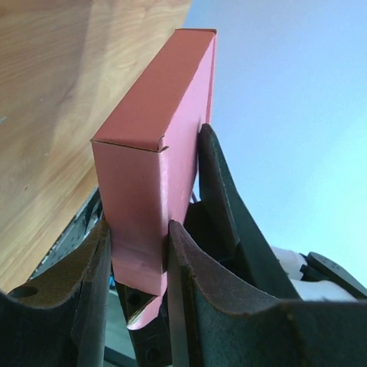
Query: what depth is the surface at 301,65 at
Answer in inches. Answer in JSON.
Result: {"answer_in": 27.6}
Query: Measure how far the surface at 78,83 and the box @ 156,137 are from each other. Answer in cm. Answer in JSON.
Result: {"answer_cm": 14.7}
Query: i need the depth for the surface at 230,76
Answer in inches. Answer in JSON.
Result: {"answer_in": 28.7}
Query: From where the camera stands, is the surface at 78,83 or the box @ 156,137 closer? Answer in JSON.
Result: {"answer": "box @ 156,137"}
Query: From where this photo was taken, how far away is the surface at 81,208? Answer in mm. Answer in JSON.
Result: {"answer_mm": 431}
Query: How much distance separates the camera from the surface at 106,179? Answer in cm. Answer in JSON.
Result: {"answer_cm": 11.5}
